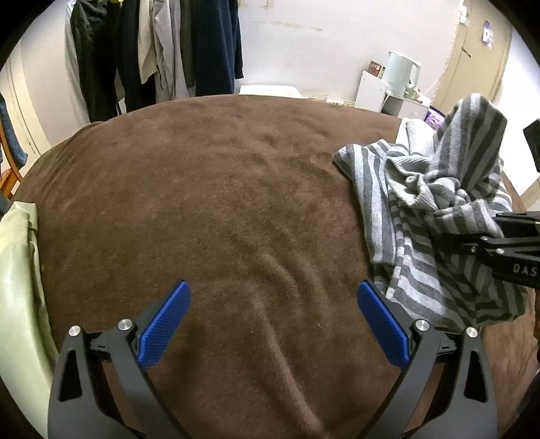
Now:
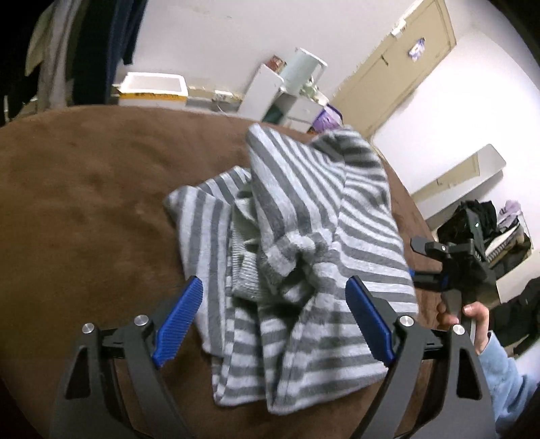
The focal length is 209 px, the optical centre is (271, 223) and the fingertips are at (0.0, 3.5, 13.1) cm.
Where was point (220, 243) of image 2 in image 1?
[382, 185]
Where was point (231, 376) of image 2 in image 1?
[403, 276]
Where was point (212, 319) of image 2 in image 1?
[385, 231]
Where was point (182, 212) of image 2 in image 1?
[354, 157]
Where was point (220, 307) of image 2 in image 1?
[390, 223]
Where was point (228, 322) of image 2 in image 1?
[398, 233]
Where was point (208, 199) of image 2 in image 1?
[370, 154]
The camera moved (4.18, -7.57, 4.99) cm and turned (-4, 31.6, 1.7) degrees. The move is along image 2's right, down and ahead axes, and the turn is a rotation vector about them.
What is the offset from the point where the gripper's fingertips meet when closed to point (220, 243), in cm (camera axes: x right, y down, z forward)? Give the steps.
Match in image 1: (382, 185)
Lens distortion: too large to triangulate
Depth ≈ 17.5 cm
Right of the camera = (x − centre x) × depth / focal length = (220 − 271) × 17.5 / 209 = -4.3 cm
Down from the camera = (y − centre y) × depth / focal length = (243 − 223) × 17.5 / 209 = 1.7 cm
Offset = (right, down, depth) − fingertips = (-4.3, 1.7, 17.5) − (0.0, 3.5, 13.1) = (-4.3, -1.8, 4.4) cm
Between the fingers? no
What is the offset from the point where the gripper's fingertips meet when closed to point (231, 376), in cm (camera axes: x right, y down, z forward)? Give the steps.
Match in image 1: (403, 276)
Lens distortion: too large to triangulate
Depth ≈ 12.6 cm
Right of the camera ≈ -3.1 cm
Down from the camera ≈ 11.7 cm
Offset = (right, down, depth) − fingertips = (-3.1, 11.7, 12.6) − (0.0, 3.5, 13.1) = (-3.1, 8.2, -0.5) cm
Between the fingers? no
